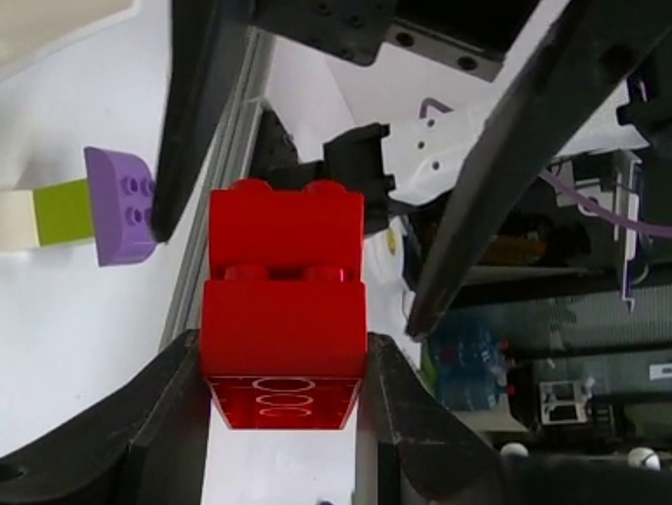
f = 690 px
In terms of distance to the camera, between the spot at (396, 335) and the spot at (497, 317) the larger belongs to the spot at (497, 317).
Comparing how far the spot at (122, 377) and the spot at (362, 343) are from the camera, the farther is the spot at (122, 377).
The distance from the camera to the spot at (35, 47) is 283 mm.
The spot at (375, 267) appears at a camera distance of 974 mm.
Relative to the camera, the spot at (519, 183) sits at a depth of 162 mm.
